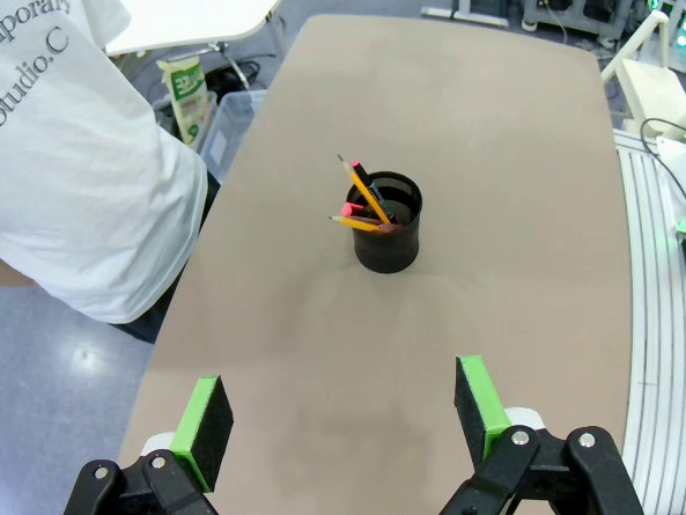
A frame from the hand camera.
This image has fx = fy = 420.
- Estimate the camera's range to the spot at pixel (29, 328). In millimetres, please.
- Around 1649 mm
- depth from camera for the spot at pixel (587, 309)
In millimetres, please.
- Around 466 mm
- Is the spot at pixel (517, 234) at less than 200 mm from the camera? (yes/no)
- No
